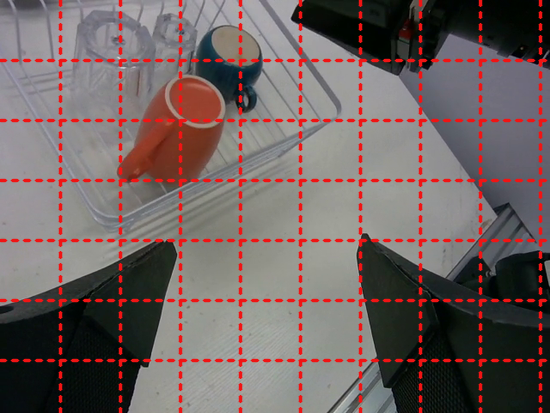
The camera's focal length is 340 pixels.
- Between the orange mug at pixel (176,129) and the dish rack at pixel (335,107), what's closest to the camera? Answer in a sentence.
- Comparing the orange mug at pixel (176,129) and the dish rack at pixel (335,107), the smaller distance from the camera belongs to the orange mug.
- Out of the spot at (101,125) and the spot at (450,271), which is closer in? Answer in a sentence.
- Of the spot at (101,125) and the spot at (450,271), the one in front from the camera's view is the spot at (101,125).
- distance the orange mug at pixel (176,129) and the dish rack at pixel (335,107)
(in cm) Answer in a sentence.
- The dish rack at pixel (335,107) lies at a distance from the orange mug at pixel (176,129) of about 36.2cm.
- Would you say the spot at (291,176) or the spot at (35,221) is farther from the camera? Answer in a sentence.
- Ranking the spot at (291,176) and the spot at (35,221) by depth, the farther comes out as the spot at (291,176).
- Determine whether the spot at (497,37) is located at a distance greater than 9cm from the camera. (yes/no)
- Yes.
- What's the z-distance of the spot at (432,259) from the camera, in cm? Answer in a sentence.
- Measured from the camera, the spot at (432,259) is 55.2cm away.
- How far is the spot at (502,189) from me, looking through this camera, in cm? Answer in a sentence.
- The range from the camera to the spot at (502,189) is 70.5cm.
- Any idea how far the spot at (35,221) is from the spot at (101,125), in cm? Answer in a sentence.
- The spot at (35,221) and the spot at (101,125) are 13.2cm apart.
